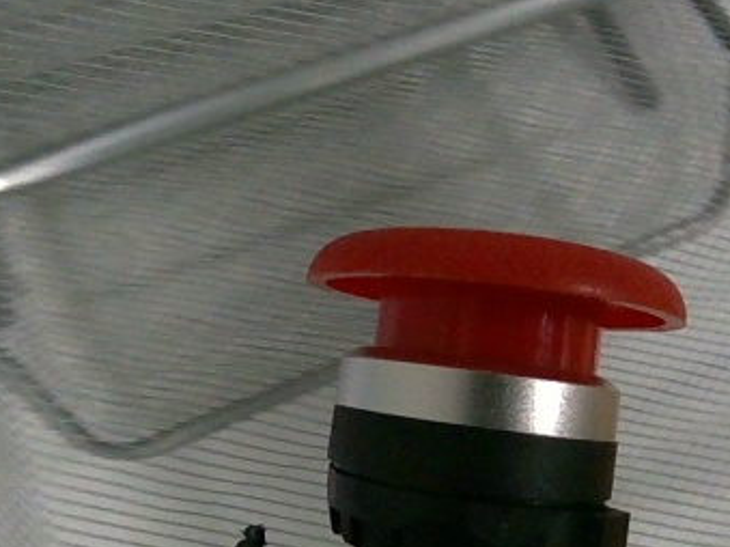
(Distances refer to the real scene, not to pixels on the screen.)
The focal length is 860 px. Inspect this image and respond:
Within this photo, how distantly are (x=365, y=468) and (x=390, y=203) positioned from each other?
25.8cm

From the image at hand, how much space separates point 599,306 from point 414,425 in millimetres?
22

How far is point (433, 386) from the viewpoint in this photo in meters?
0.08

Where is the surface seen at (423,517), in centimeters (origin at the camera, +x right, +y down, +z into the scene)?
(0.5, 2.2, 7.7)

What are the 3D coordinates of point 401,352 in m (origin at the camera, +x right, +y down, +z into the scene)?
(0.004, 0.008, 0.084)

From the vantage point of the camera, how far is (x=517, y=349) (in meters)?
0.08

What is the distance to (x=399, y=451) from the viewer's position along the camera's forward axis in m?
0.08

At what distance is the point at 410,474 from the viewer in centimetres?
7.8

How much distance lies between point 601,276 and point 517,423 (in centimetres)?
1.6

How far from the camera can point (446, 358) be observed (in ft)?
0.26

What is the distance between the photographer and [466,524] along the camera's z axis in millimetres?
76

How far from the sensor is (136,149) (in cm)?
17.5

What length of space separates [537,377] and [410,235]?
0.02 m

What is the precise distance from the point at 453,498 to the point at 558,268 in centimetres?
2.3

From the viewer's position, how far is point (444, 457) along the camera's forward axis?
77 mm

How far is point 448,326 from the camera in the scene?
8.2 centimetres

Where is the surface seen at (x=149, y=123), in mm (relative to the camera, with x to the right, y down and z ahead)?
(-43, -30, 175)
